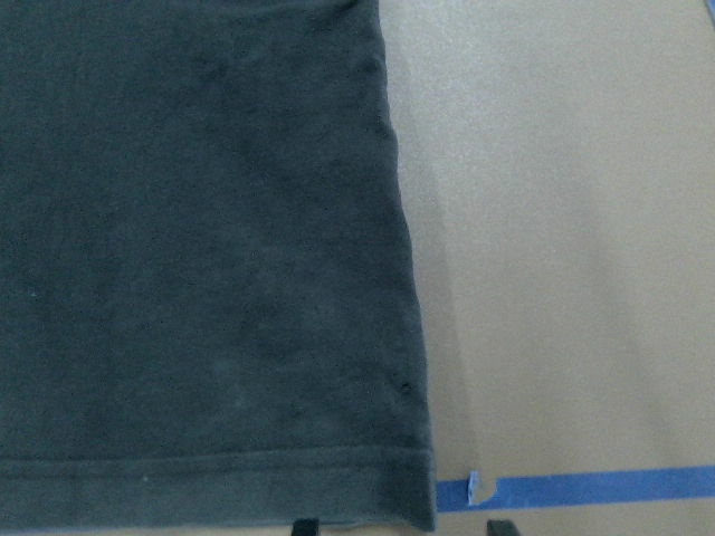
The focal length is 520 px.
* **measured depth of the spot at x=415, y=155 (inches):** 8.2
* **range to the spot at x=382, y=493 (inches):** 6.6
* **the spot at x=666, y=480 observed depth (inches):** 6.8
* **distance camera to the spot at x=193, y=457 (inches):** 6.9
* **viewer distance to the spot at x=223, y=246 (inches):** 7.7
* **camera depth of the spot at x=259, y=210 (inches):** 7.9
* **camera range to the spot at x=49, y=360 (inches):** 7.3
